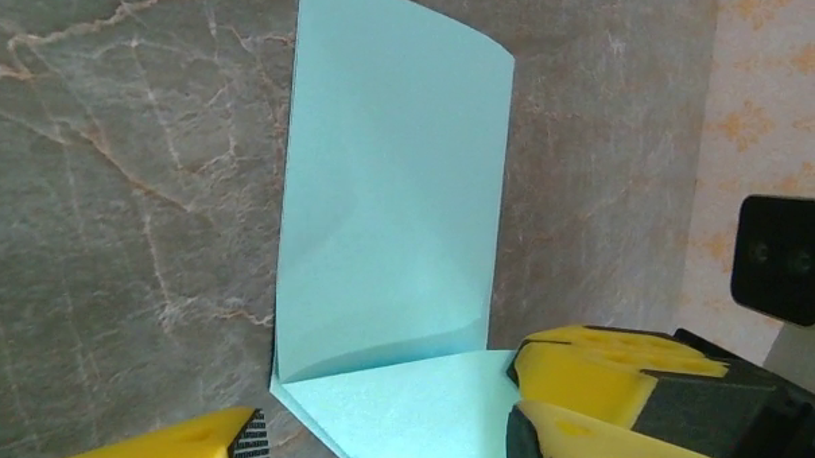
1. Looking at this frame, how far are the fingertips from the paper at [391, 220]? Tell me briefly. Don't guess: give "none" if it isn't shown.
approx 69 mm
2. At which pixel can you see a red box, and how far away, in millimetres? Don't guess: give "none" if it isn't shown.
none
